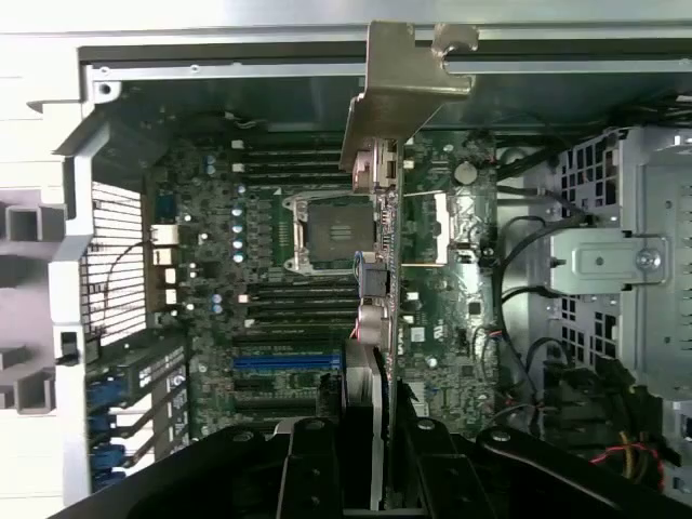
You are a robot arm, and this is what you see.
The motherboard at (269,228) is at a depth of 0.381 meters.
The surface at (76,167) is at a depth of 0.249 meters.
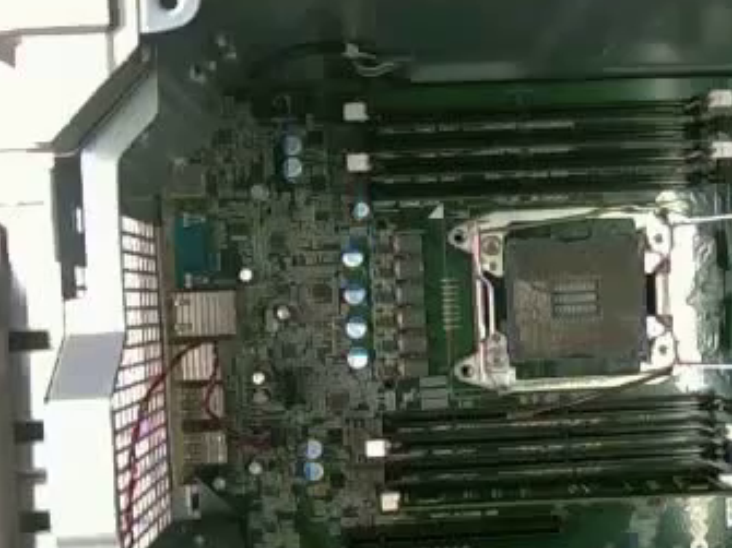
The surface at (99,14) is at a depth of 0.213 meters.
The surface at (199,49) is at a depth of 0.273 meters.
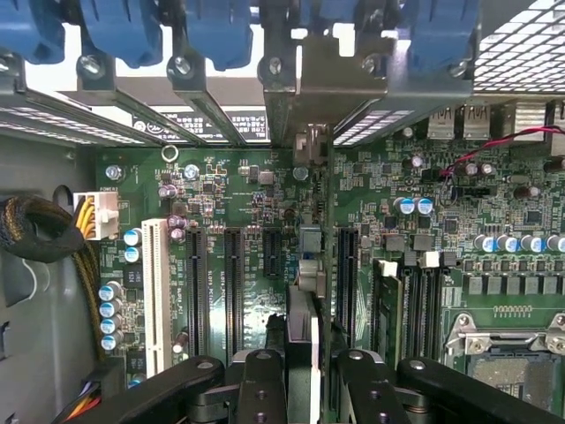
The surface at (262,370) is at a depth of 0.094 meters.
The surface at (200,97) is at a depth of 0.084 meters.
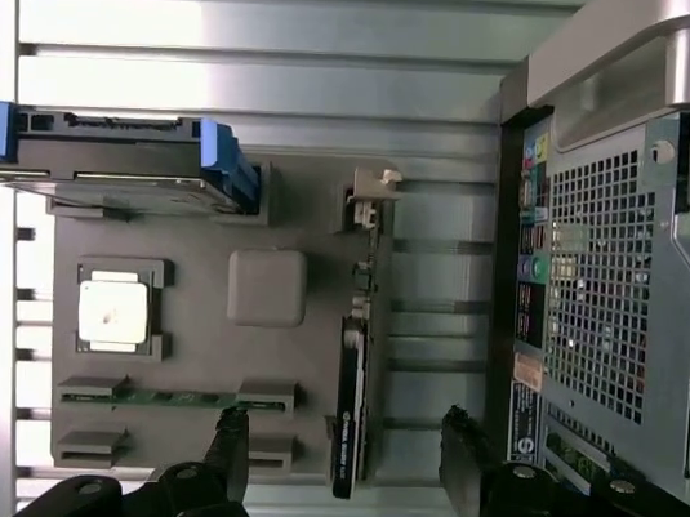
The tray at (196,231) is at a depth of 0.322 meters.
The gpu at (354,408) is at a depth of 0.257 meters.
